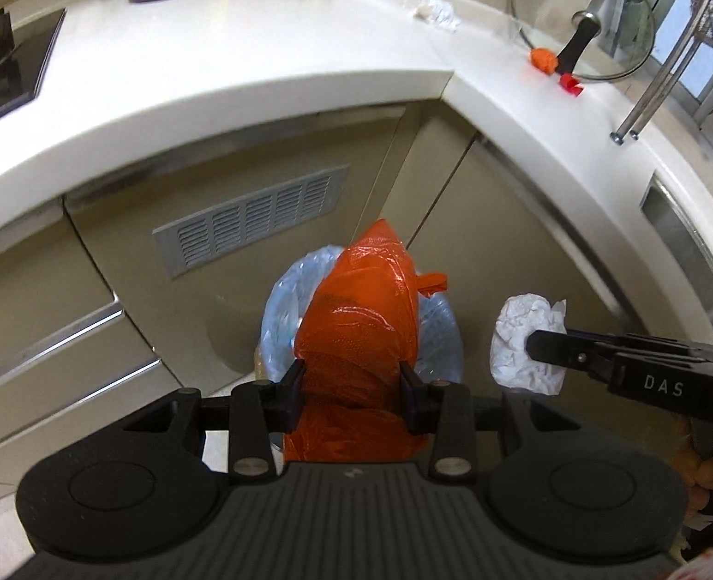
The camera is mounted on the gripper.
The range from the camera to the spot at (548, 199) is 0.29 m.
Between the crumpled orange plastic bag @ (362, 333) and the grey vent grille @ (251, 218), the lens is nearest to the crumpled orange plastic bag.
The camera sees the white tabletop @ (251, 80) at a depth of 0.20 m.
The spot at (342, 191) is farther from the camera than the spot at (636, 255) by 0.19 m.
